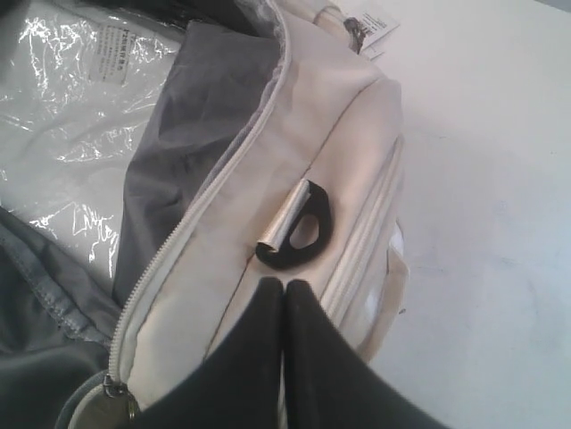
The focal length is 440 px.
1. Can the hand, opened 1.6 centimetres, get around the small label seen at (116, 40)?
Nope
